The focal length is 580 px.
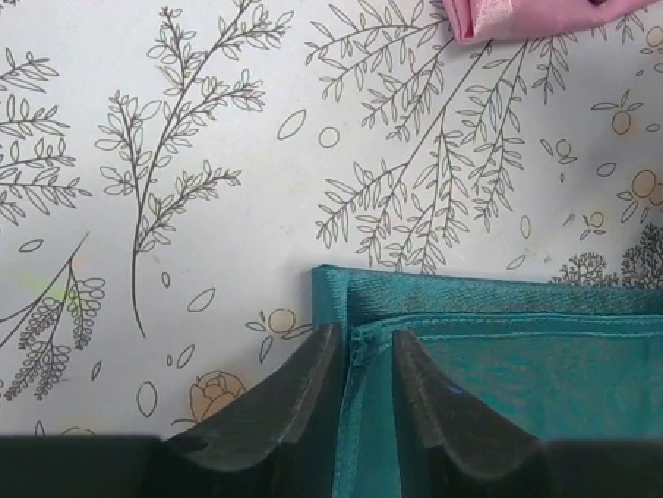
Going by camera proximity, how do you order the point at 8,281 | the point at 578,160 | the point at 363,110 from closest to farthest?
the point at 8,281
the point at 363,110
the point at 578,160

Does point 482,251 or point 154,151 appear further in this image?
point 482,251

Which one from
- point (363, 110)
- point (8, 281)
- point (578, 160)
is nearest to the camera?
point (8, 281)

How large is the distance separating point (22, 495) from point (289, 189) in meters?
0.139

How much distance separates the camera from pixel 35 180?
15.0cm

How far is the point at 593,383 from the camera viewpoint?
0.196 m

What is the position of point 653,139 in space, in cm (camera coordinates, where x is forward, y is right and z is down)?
(20.1, 11.7, -4.0)

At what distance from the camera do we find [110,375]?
15.7 cm

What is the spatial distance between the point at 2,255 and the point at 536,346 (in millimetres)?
159

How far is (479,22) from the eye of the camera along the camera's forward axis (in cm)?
16.3

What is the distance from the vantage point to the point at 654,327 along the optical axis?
0.194 meters

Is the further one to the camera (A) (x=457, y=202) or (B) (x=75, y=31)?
(A) (x=457, y=202)

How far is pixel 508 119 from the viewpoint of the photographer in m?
0.185

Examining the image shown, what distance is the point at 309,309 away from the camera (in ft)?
0.561

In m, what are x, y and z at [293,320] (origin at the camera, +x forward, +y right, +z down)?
(0.170, -0.011, 0.021)

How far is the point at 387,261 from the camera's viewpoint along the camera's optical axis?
0.177m

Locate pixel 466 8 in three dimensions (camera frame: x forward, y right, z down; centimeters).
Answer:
(16.8, 4.0, -7.1)

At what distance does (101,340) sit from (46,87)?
66 millimetres

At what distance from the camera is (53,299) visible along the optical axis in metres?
0.153

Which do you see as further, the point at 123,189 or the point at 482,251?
the point at 482,251

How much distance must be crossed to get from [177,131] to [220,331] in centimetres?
5.6

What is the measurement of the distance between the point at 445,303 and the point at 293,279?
0.048m

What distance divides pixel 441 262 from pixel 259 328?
60 millimetres
